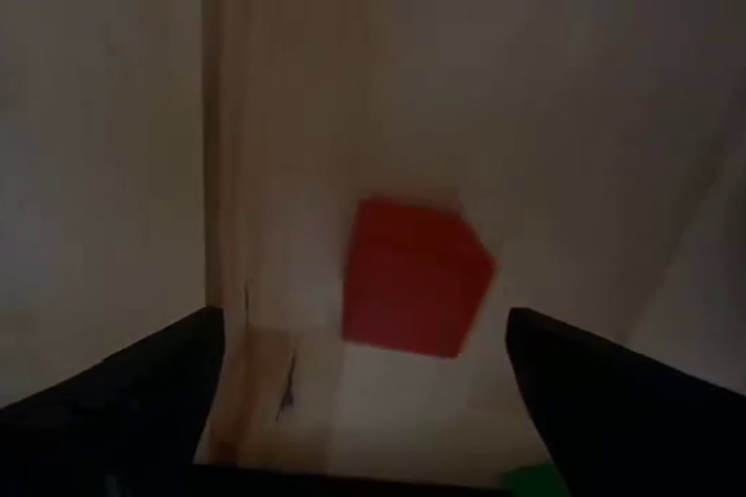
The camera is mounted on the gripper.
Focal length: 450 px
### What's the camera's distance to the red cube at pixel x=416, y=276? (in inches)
about 4.4 inches

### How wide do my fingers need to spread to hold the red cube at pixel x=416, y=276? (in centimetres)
about 3.9 centimetres

